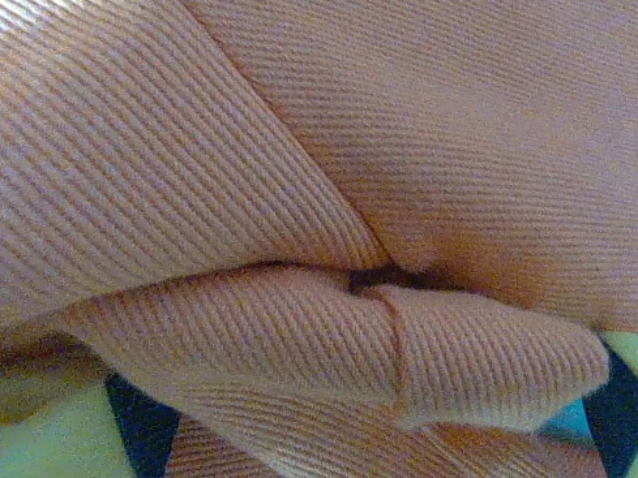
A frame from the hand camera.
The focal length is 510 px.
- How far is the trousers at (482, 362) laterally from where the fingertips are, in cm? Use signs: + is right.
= +1.5
